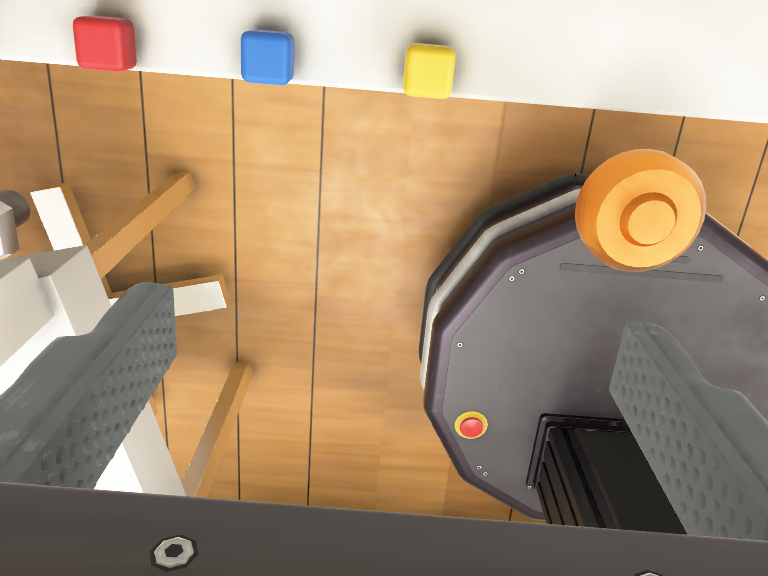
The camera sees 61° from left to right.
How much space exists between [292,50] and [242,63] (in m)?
0.019

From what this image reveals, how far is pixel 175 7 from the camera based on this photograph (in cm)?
24.2

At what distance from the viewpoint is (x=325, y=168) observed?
104.7 centimetres

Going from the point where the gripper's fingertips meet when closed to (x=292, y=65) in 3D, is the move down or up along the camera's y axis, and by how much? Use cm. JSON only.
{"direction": "up", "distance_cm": 9.6}

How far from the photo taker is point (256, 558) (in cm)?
6.7

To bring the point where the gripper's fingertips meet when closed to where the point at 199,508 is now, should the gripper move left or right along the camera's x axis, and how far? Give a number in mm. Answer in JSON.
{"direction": "left", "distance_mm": 24}

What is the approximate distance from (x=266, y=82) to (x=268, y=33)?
1.7cm

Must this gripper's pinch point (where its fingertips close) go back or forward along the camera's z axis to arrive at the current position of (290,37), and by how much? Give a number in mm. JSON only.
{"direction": "forward", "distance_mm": 73}

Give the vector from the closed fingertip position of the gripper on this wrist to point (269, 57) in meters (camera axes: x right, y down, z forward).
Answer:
(-0.045, -0.096, 0.070)

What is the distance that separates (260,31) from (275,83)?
18mm

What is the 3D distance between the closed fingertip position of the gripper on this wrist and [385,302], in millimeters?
981

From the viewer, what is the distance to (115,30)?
23.1 centimetres

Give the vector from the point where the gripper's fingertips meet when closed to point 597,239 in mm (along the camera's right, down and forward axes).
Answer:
(73, -30, 68)

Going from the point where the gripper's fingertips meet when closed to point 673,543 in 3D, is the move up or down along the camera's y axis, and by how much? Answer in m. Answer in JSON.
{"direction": "down", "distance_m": 0.017}

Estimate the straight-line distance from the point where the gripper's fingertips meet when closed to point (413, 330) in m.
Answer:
1.006

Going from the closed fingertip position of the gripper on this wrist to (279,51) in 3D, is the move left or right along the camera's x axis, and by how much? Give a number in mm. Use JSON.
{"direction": "left", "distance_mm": 41}

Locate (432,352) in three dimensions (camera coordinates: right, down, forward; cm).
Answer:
(6.7, 8.9, 89.8)

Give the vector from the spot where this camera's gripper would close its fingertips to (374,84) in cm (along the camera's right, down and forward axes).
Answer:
(-0.7, -9.2, 8.9)

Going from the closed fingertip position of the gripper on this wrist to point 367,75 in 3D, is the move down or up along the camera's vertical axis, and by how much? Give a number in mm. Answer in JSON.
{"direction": "up", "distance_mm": 95}

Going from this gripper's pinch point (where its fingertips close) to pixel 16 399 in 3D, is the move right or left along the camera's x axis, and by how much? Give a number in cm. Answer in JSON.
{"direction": "left", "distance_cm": 6.6}
